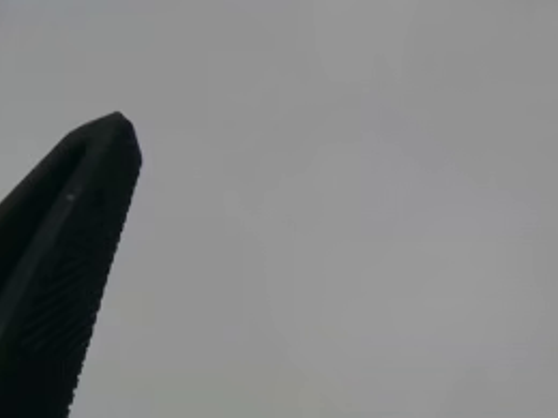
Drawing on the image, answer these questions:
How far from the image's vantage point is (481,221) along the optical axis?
29.4 centimetres

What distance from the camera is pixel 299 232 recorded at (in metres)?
0.29

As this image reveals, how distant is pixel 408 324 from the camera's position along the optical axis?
0.853ft

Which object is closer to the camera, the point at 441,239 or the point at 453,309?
the point at 453,309

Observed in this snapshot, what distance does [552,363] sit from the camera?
9.77 inches

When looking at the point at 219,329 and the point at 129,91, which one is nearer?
the point at 219,329

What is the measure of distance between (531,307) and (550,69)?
0.17 metres

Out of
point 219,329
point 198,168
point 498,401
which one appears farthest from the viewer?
point 198,168

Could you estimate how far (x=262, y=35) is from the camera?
38.7 cm

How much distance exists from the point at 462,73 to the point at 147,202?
0.593ft

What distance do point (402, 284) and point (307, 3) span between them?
20.9cm

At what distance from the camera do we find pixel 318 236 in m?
0.29

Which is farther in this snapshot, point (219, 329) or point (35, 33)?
point (35, 33)

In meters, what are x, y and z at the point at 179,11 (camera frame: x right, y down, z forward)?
(-0.056, -0.113, 0.401)

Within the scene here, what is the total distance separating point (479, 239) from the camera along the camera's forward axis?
28.8 centimetres

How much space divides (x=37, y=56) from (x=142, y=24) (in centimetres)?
5.8

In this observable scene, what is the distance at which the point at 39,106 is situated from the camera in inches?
13.48

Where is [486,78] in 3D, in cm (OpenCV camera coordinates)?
(11.2, -7.1, 36.4)

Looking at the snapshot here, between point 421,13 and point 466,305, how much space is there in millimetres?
208

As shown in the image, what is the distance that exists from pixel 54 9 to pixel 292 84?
0.483 ft

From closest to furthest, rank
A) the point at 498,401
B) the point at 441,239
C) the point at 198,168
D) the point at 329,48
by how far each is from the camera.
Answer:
the point at 498,401 < the point at 441,239 < the point at 198,168 < the point at 329,48

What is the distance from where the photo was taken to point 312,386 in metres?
0.24

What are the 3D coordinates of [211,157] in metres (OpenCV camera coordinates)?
(-0.030, -0.024, 0.320)
